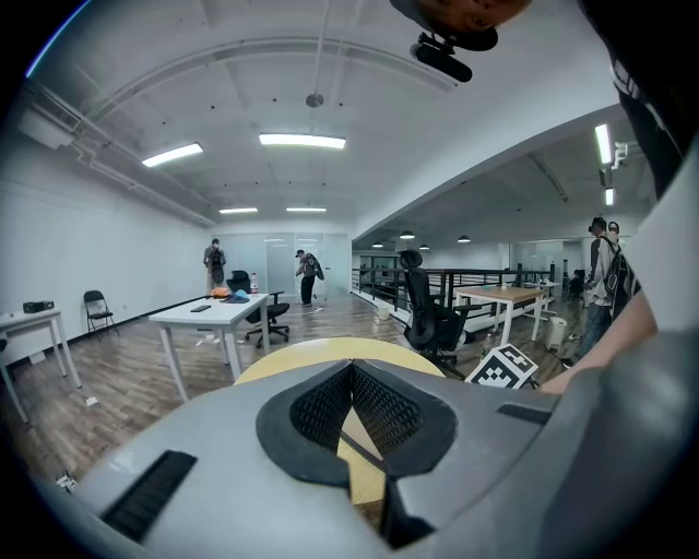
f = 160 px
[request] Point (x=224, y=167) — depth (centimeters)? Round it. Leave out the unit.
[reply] 313
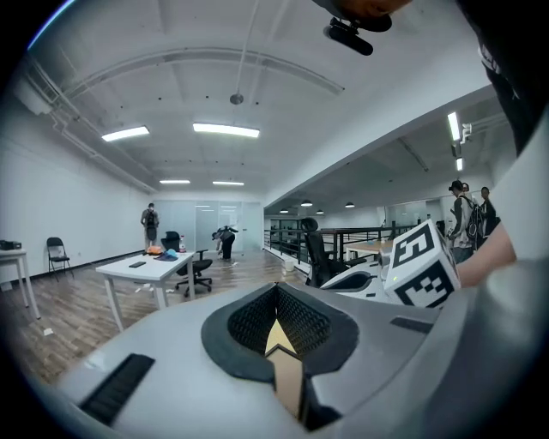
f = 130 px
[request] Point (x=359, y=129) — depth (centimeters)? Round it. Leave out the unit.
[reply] 149
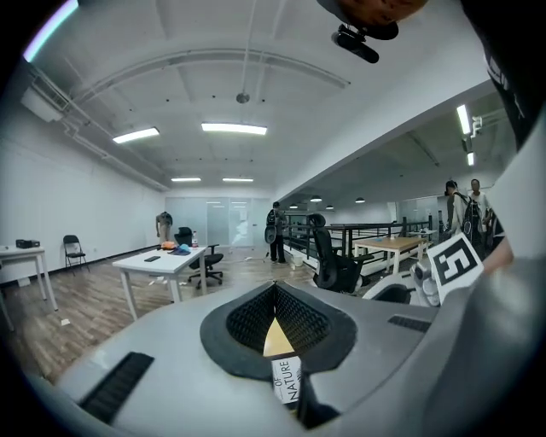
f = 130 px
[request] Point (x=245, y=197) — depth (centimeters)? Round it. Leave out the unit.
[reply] 600
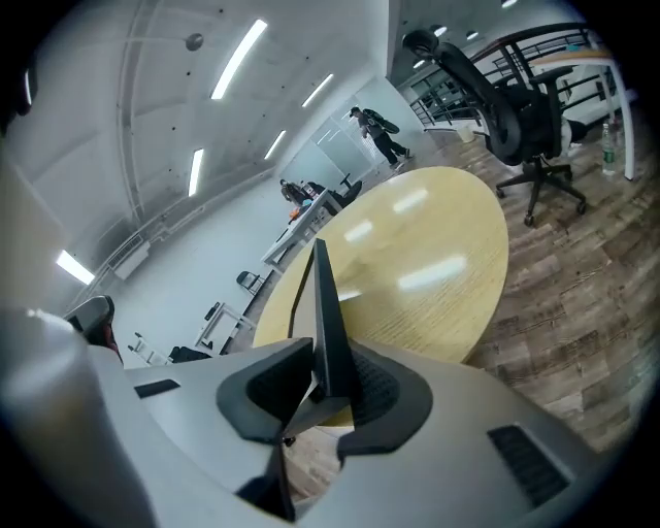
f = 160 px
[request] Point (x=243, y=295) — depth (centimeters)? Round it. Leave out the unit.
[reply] 397
